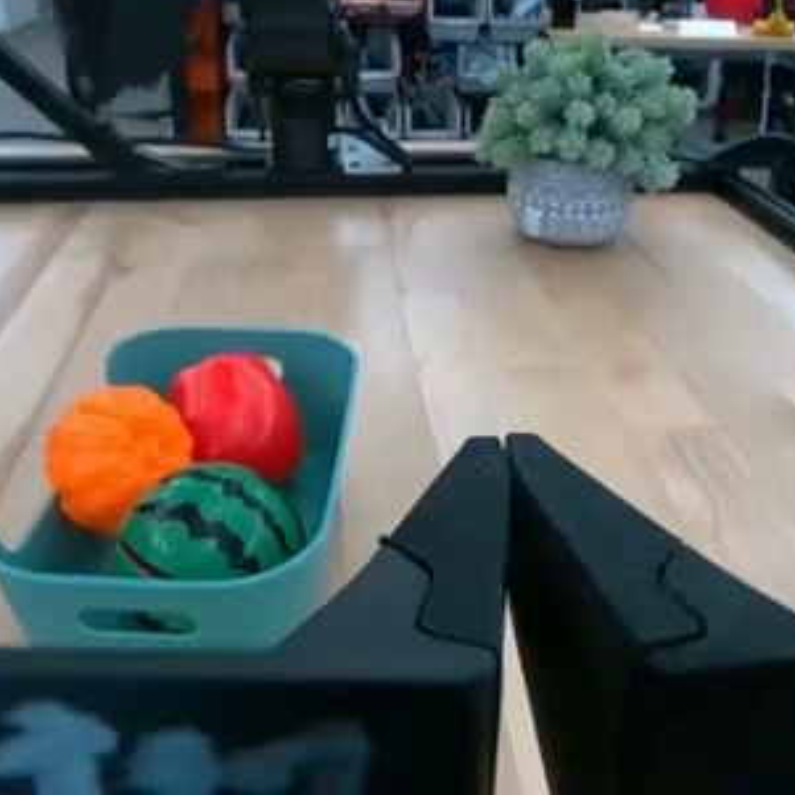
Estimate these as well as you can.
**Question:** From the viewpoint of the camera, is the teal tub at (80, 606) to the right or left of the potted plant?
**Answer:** left

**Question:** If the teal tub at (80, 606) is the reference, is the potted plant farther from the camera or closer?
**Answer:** farther

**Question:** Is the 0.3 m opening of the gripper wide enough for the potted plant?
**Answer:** yes

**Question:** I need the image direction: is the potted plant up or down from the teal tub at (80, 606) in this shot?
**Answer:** up

